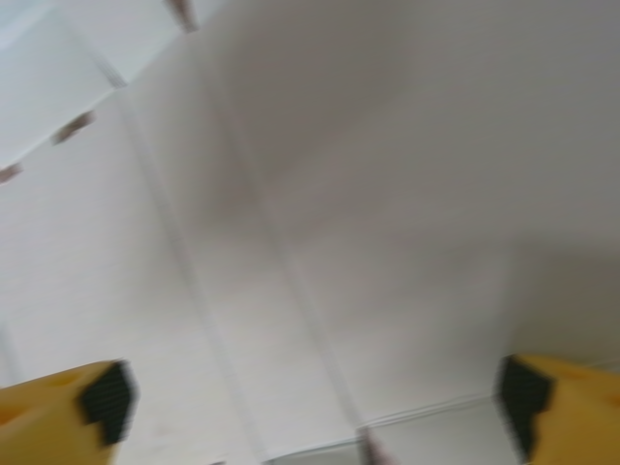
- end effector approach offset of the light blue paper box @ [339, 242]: 0.035 metres
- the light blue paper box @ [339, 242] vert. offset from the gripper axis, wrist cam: Up: 0.019 metres
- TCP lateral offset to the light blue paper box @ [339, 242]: Right: 0.007 metres
